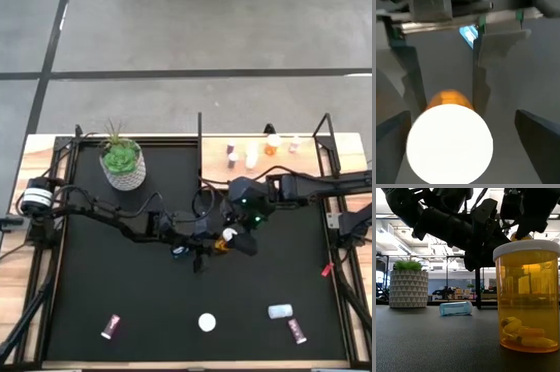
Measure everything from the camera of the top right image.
Q: How far is it from the fingertips to the white cap seen at (x=450, y=143)? (in centimetres) A rough figure will do. Leave out the unit.
A: 3
